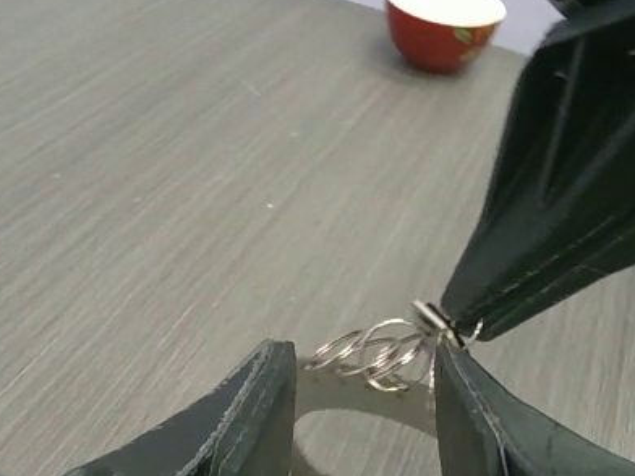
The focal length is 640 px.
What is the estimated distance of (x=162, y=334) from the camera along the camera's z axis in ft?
1.216

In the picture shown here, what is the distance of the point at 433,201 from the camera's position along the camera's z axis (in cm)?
47.9

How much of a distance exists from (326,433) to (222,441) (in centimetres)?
24.9

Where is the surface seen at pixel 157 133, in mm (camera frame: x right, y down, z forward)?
(-124, -81, 520)

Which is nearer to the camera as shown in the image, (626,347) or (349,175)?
(626,347)

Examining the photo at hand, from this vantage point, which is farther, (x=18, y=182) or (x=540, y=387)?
(x=18, y=182)

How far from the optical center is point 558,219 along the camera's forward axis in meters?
0.143

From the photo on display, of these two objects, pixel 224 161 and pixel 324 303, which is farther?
pixel 224 161

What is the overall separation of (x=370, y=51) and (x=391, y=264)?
12.36 inches

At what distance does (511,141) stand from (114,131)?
1.331ft

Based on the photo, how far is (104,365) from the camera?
35.2 cm

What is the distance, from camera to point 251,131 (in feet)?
1.748

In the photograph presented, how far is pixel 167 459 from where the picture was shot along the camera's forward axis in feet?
0.270

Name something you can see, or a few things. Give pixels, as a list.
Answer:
- keyring [375,353]

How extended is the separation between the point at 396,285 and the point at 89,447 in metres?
0.201

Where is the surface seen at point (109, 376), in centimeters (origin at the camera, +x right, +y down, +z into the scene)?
(-11.1, 7.4, 34.7)

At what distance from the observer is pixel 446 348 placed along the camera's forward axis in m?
0.134

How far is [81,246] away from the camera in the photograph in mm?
419
